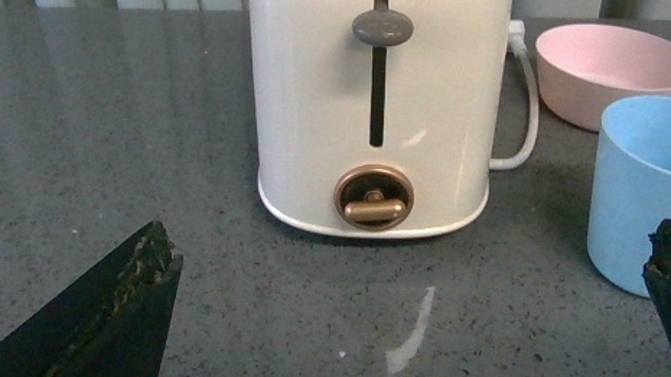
**Question:** Is the pink bowl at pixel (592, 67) on the gripper's right or left side?
**Answer:** Right

**Question:** How far in front of the end effector tip, along its axis, is the toaster?
**Answer:** 13.4 centimetres

**Question:** Can you tell how far the pink bowl is from the camera?
**Answer:** 48.9 centimetres

